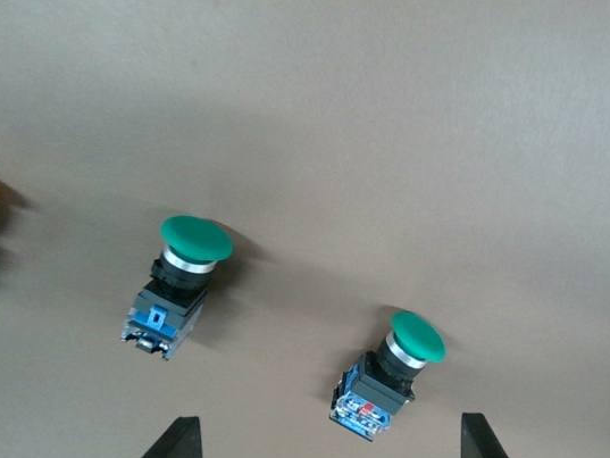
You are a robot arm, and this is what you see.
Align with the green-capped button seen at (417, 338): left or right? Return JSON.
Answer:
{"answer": "right"}
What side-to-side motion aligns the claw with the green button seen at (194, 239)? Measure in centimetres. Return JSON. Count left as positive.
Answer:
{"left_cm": 7.9}
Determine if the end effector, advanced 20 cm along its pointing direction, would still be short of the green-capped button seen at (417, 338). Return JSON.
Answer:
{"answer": false}
